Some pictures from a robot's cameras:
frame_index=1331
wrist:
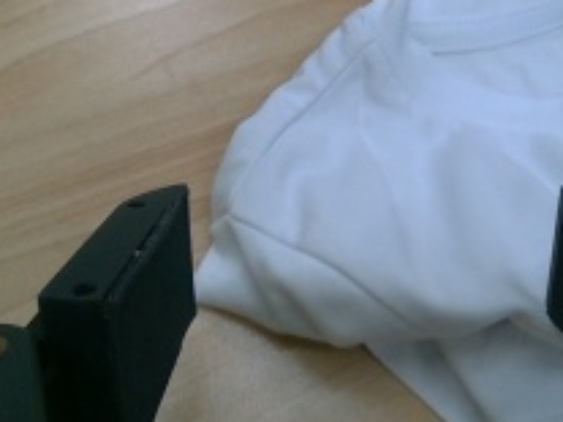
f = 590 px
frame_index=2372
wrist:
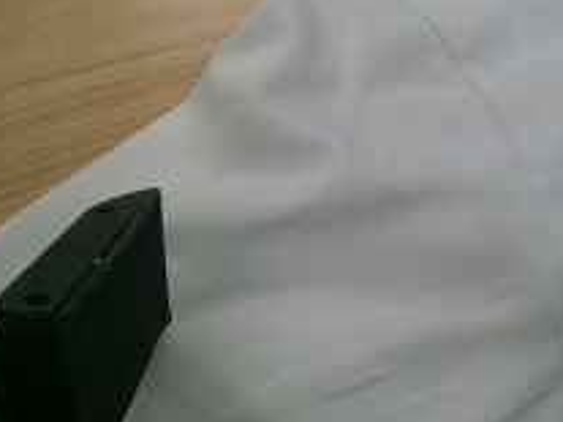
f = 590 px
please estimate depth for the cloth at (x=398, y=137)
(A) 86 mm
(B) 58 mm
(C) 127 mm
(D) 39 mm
C
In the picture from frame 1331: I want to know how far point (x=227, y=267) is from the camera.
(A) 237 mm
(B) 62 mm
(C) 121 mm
C
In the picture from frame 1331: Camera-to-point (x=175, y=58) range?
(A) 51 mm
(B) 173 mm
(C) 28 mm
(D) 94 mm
B
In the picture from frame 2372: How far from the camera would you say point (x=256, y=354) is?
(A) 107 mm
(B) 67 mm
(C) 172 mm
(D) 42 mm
A
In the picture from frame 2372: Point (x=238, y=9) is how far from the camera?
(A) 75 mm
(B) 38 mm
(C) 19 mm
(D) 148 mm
D
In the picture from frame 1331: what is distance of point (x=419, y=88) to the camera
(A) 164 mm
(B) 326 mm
A
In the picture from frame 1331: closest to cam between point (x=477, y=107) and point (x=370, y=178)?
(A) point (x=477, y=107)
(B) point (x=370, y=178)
B
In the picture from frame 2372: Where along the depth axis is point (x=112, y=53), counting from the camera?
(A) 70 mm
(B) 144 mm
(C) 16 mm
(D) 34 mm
B
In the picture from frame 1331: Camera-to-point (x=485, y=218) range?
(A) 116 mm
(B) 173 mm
A
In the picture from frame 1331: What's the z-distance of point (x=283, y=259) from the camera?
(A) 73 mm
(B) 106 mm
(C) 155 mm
B
